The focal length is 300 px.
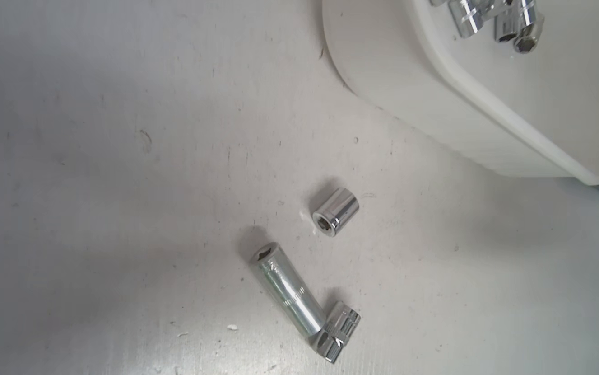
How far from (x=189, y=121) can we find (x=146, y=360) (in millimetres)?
100

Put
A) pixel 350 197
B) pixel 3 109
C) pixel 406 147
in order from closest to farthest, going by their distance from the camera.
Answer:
1. pixel 3 109
2. pixel 350 197
3. pixel 406 147

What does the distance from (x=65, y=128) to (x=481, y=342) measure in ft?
1.076

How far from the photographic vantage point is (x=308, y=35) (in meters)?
0.173

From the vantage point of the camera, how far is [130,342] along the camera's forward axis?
4.62 inches

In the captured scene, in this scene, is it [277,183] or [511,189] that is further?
[511,189]

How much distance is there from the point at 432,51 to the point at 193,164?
10.5cm

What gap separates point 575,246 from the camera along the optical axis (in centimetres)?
37.4

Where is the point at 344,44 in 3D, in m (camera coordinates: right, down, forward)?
(0.021, -0.063, 0.157)

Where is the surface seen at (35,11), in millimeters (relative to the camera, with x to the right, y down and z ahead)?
(-94, -58, 110)

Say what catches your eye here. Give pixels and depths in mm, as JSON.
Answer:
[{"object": "knurled short socket", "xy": [336, 335], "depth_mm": 162}, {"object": "long socket", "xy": [287, 289], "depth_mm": 145}]

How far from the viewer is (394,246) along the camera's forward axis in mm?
207

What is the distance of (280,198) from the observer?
161mm

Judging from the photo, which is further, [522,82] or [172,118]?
[522,82]

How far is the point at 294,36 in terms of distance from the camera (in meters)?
0.169

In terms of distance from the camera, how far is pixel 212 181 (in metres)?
0.141

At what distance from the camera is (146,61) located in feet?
0.422

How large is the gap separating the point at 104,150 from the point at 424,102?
0.471 feet
